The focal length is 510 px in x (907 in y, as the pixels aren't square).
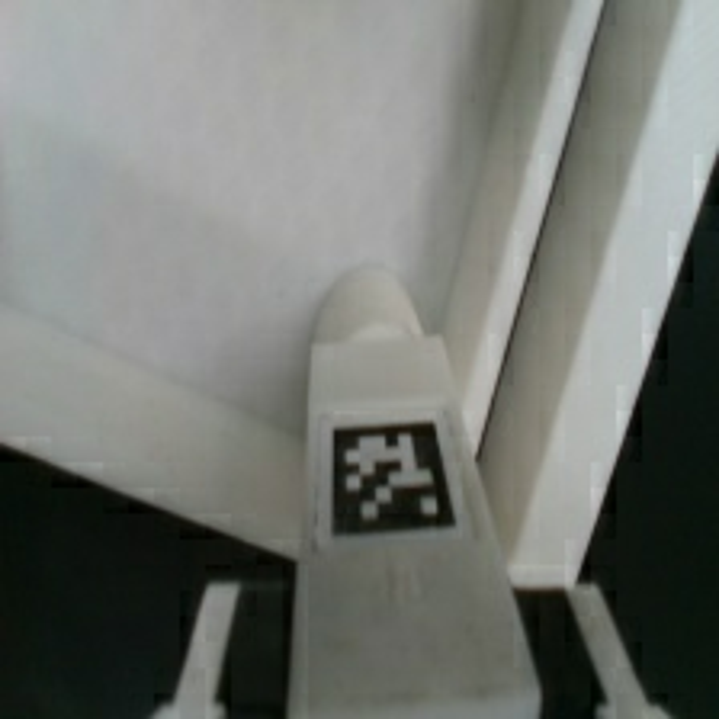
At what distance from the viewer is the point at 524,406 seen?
14.9 centimetres

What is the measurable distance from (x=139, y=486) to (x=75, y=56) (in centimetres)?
6.1

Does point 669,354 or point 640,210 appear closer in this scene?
point 640,210

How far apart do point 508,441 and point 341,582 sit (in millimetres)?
99

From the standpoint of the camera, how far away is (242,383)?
14.8 cm

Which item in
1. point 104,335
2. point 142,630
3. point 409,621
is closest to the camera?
point 409,621

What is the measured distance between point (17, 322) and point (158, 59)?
55mm

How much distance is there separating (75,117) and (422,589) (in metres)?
0.112

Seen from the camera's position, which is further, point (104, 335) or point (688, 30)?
point (104, 335)

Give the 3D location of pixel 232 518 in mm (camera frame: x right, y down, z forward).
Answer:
(-33, 23, 127)

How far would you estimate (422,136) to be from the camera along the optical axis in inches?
5.47

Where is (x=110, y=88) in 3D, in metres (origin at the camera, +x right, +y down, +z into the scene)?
(-0.063, -0.037, 0.126)

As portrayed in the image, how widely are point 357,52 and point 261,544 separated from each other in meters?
0.075

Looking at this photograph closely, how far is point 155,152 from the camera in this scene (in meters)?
0.131

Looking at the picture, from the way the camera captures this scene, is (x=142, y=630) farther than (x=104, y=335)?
Yes

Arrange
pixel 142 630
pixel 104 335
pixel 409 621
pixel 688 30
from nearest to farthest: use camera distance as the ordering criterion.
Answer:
1. pixel 409 621
2. pixel 688 30
3. pixel 104 335
4. pixel 142 630

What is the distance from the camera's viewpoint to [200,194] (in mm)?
135

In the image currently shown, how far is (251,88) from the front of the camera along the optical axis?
0.428 ft

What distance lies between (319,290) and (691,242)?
0.385ft

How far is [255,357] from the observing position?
0.481 ft

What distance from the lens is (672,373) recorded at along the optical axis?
0.556 ft

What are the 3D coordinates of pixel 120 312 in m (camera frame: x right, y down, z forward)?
(-0.067, -0.006, 0.139)

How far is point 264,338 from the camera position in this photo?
0.478 feet
